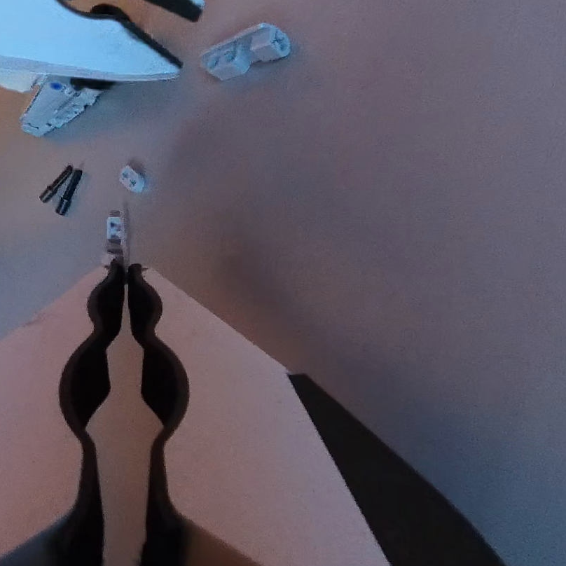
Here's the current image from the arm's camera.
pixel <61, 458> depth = 7 cm
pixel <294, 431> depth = 9 cm
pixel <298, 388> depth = 10 cm
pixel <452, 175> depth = 15 cm
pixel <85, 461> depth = 7 cm
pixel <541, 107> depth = 14 cm
